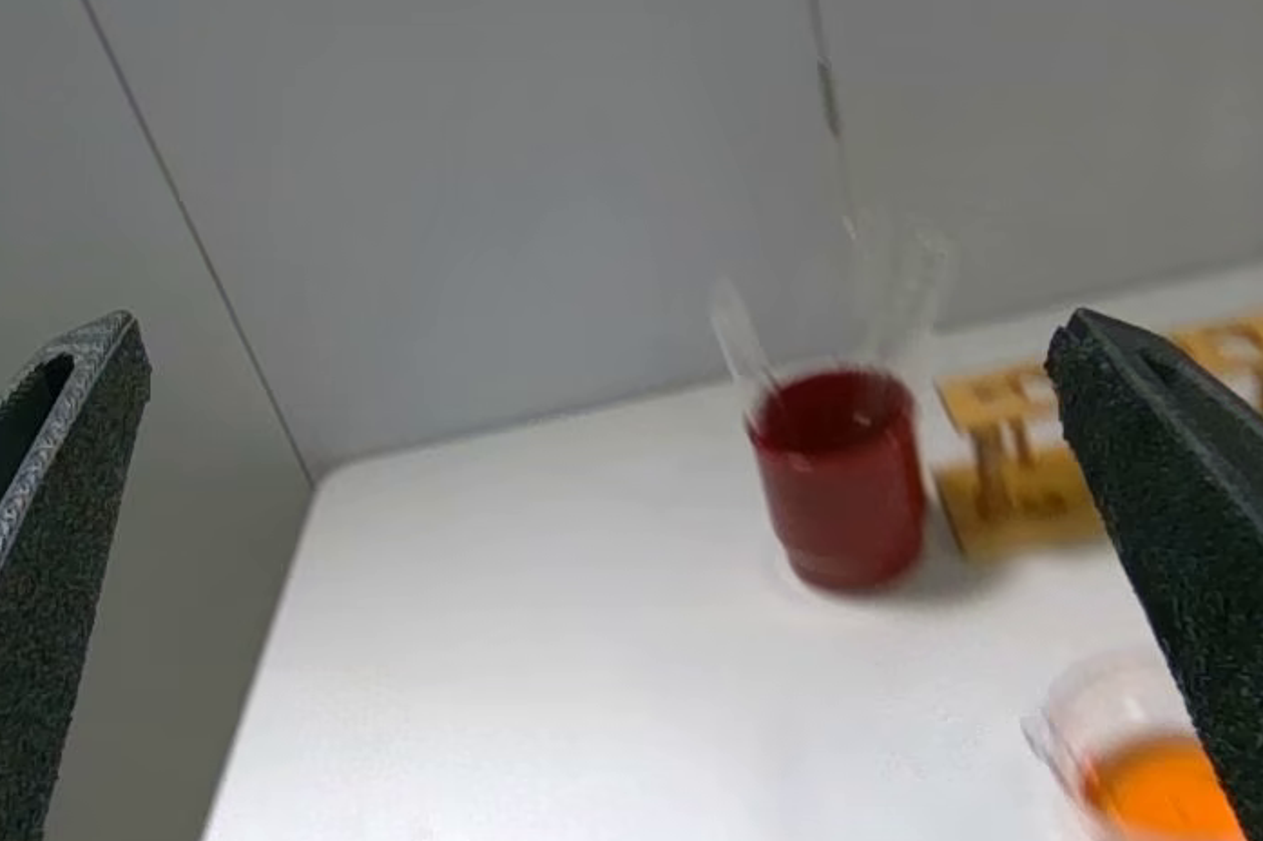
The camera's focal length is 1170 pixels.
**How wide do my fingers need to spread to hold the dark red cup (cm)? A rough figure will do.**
7 centimetres

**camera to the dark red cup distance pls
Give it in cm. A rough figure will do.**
60 centimetres

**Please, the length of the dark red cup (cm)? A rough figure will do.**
11 centimetres

